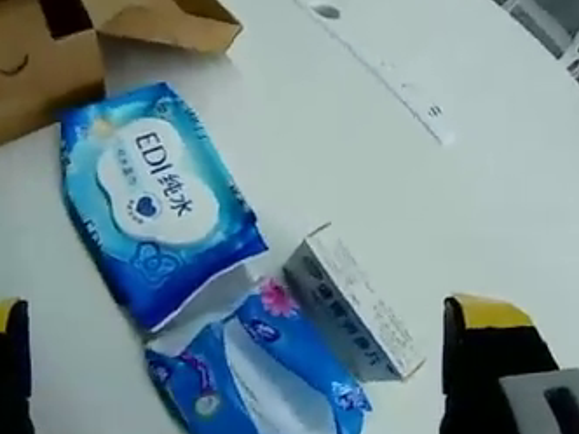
<question>Depth to pixel <286, 366>, please.</question>
<answer>20.3 centimetres</answer>
<question>Which sits closer to the camera, the small white carton at pixel <356, 304> or the box at pixel <51, 28>, in this frame?</question>
<answer>the small white carton</answer>
<question>What's the difference between how far pixel <279, 154> is and how far pixel <107, 122> is from the camera?</question>
<answer>7.6 centimetres</answer>
<question>How much depth separates the blue floral tissue pack at pixel <260, 386> from pixel <456, 196>?</question>
<answer>17.8 centimetres</answer>
